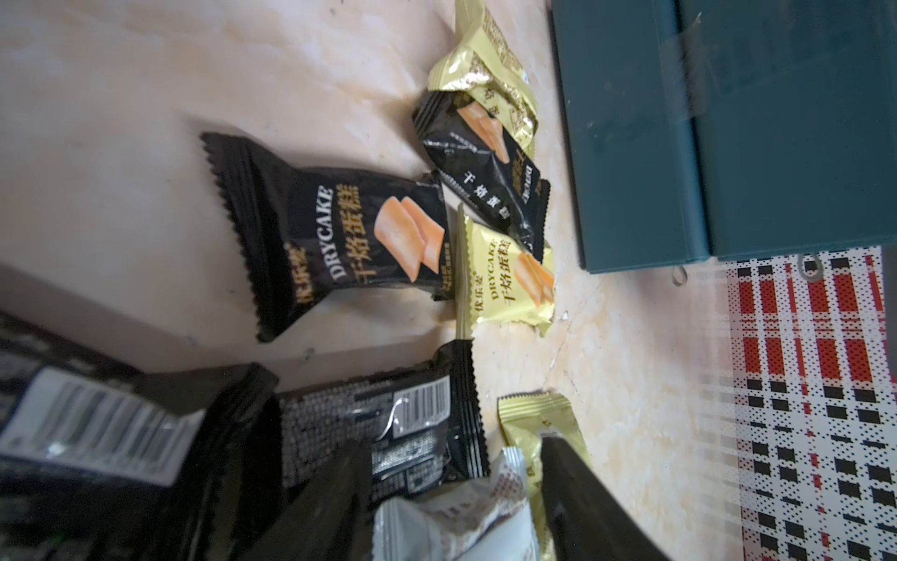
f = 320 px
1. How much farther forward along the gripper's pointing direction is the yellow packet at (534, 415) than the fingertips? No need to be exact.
roughly 2 inches
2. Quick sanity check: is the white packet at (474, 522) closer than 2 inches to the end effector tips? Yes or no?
yes
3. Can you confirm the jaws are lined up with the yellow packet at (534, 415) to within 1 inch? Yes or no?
no
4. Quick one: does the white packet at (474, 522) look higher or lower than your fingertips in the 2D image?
lower
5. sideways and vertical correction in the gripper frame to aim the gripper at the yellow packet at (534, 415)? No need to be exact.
right by 2 inches, then down by 2 inches
